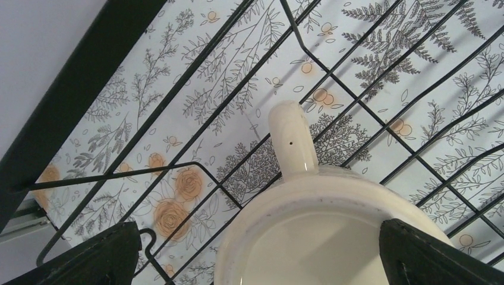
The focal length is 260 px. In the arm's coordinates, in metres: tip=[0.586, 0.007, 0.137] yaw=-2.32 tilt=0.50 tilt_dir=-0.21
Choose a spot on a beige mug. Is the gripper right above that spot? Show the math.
Beige mug: pixel (321, 237)
Going straight down, the gripper lands at: (262, 229)
Error right in the image ≈ 0.022 m
Error up in the image ≈ -0.005 m
Image right, in the arm's axes = (cos(yaw), sin(yaw)) = (cos(-2.32), sin(-2.32)) = (-0.681, -0.732)
Image up, in the arm's axes = (-sin(yaw), cos(yaw)) = (0.732, -0.681)
Move = error right · image right + error up · image up = 0.022 · (-0.681, -0.732) + (-0.005) · (0.732, -0.681) = (-0.019, -0.013) m
Target = tip + move = (0.586, 0.007) + (-0.019, -0.013) = (0.567, -0.006) m
Length of the move = √((-0.019)² + (-0.013)²) = 0.023 m
Lined up (within 0.02 m)? 0.023 ≥ 0.02, so no
